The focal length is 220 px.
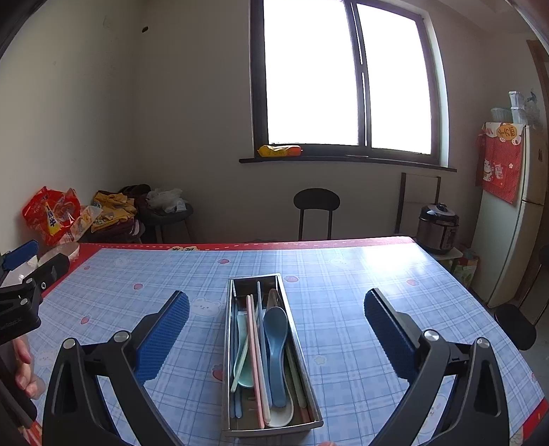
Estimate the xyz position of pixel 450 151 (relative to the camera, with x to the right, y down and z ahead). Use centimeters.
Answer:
(131.8, -55.0, 115.2)

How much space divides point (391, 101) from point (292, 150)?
857 millimetres

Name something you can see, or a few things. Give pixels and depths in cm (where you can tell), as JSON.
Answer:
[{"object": "long steel tray", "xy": [226, 351], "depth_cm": 23.1}, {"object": "white spoon", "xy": [282, 416]}, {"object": "blue spoon", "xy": [276, 333], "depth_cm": 27.4}, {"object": "blue checked tablecloth", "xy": [347, 297], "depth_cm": 37.6}, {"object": "black chair", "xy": [316, 201], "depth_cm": 112.2}, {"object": "fridge", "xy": [516, 219]}]

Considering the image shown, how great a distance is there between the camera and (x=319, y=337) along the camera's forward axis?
0.29 m

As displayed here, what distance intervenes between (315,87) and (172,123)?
935 millimetres

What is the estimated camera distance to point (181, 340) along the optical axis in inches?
11.19

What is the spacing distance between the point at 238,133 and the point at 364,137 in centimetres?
82.1

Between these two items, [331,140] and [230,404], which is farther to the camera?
[331,140]

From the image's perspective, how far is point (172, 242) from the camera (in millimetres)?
1311

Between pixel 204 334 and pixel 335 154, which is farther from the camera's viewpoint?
pixel 335 154

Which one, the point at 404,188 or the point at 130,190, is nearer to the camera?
the point at 130,190

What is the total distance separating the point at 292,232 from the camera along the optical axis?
1.36 metres

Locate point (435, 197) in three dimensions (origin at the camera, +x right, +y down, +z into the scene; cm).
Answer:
(119.0, -19.9, 126.8)

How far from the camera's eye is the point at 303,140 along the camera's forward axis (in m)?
1.32

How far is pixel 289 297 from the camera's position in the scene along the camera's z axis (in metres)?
0.39

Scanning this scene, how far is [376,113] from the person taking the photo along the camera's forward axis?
123.5cm

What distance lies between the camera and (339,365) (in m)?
0.24

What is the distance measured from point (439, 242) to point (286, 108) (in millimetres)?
1240
